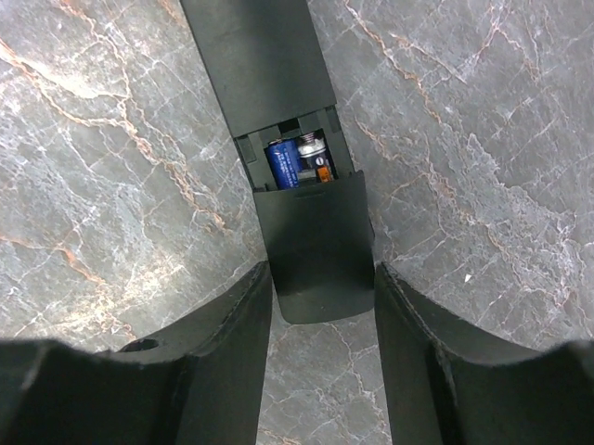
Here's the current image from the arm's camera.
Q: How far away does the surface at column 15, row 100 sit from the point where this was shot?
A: The distance from the camera to the surface at column 15, row 100 is 13.3 cm.
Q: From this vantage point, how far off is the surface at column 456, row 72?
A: Seen from the camera, the surface at column 456, row 72 lies at a depth of 15.2 cm.
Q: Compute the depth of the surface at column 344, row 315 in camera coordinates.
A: In this image, the depth of the surface at column 344, row 315 is roughly 15.4 cm.
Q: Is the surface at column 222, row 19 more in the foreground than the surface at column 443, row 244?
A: yes
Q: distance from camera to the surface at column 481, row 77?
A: The surface at column 481, row 77 lies at roughly 15.4 cm from the camera.
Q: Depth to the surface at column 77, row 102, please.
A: In this image, the depth of the surface at column 77, row 102 is roughly 13.5 cm.
